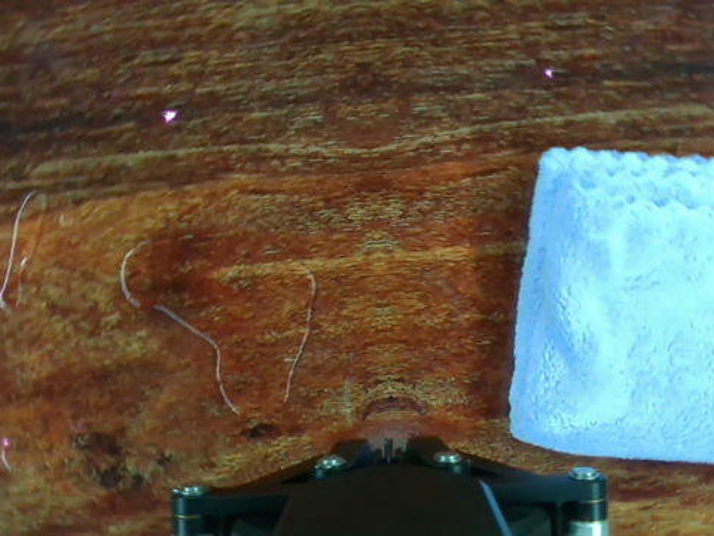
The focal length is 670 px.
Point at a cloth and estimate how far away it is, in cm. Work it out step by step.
Position in the image: (664, 337)
Edges: (656, 458), (678, 159)
Size in pixels = sqrt((678 - 656)^2 + (458 - 159)^2) = 300 px
Actual size ≈ 15.8 cm
Depth = focal length * actual size / size in pixels = 670 * 15.8 / 300 = 35.3 cm
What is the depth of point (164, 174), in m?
0.38
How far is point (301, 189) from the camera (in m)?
0.38
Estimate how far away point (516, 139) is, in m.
0.37
